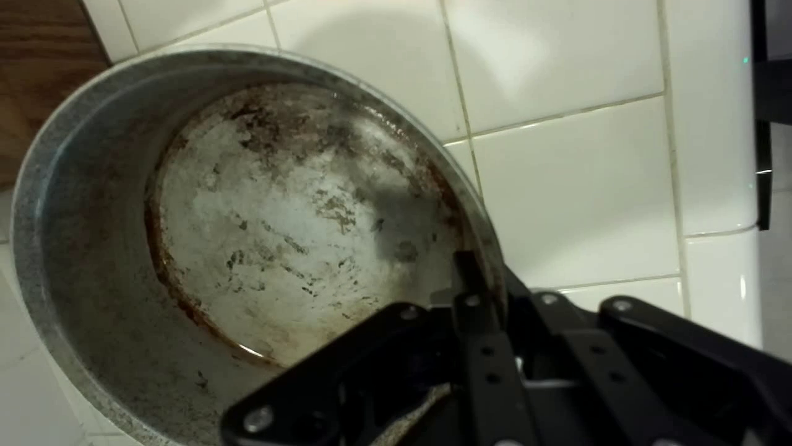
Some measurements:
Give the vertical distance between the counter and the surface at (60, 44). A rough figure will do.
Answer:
3 centimetres
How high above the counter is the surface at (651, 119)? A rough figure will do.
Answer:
0 centimetres
